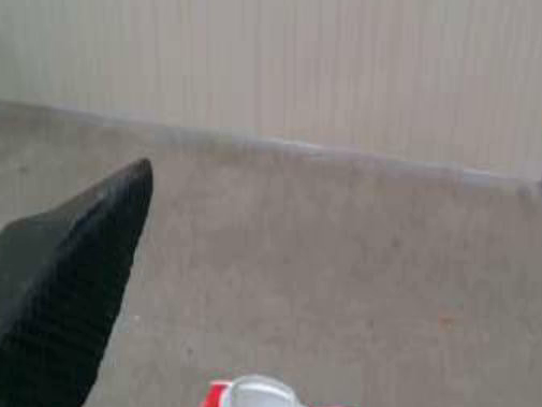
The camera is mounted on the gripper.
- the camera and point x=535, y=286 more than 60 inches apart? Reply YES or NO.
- NO.
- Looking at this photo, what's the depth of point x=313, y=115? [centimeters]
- 101 centimeters.
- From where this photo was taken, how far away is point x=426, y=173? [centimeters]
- 98 centimeters.
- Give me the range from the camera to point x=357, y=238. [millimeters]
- 828 millimeters.
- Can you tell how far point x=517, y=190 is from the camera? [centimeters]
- 94 centimeters.
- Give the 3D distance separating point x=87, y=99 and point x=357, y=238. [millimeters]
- 616 millimeters.
